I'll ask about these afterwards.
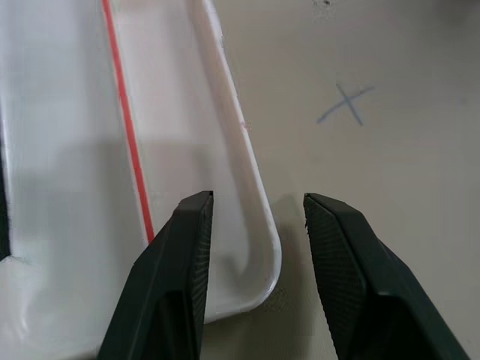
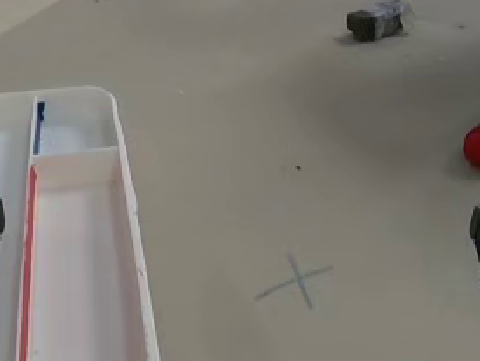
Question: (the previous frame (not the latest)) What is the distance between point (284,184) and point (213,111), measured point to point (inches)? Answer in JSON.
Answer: {"result_in": 1.9}

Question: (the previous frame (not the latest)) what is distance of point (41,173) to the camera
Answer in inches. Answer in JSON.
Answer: {"result_in": 4.7}

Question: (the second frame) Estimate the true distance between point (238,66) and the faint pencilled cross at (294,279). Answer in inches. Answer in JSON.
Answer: {"result_in": 7.6}

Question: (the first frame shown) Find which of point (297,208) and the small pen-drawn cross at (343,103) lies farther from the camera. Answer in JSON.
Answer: {"result": "small pen-drawn cross at (343,103)"}

